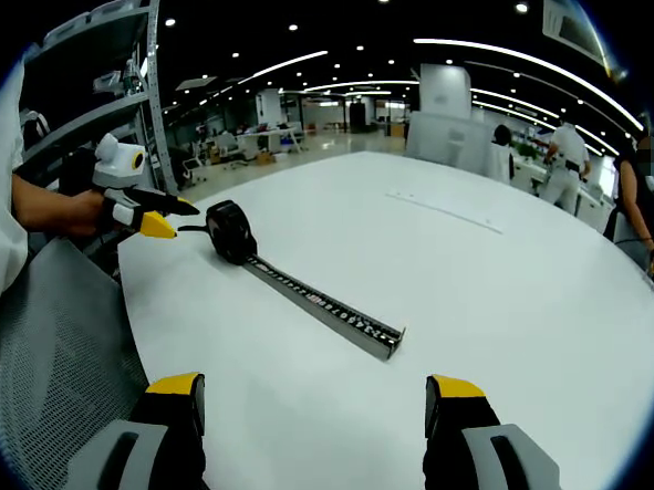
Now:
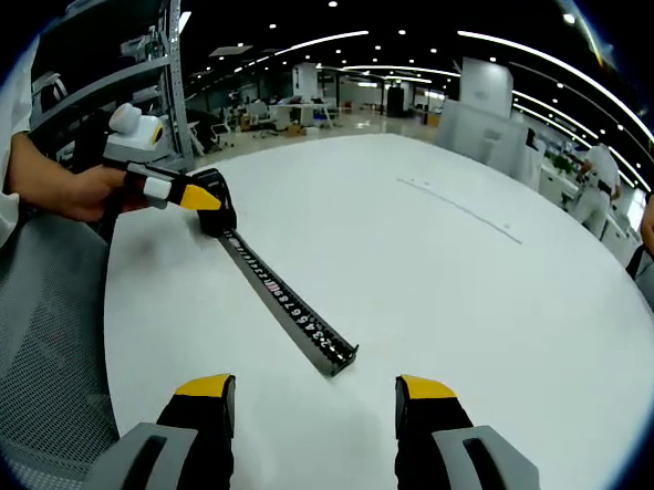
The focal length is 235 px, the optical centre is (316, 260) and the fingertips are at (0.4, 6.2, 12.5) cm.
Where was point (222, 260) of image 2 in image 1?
[253, 283]
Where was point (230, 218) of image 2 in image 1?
[251, 246]
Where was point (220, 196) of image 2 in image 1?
[241, 226]
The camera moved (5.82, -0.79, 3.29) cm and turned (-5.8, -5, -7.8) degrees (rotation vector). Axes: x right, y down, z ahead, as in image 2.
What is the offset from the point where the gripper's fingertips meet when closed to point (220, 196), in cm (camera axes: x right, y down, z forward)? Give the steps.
Match in image 1: (241, 226)
Lens distortion: too large to triangulate
Depth ~ 29.4 cm
Right of the camera ~ -13.1 cm
Down from the camera ~ -8.8 cm
From the fingertips = (right, down, depth) - fingertips = (-13.1, -8.8, 29.4) - (0.4, 6.2, 12.5) = (-13.5, -15.0, 16.9) cm
Between the fingers? no
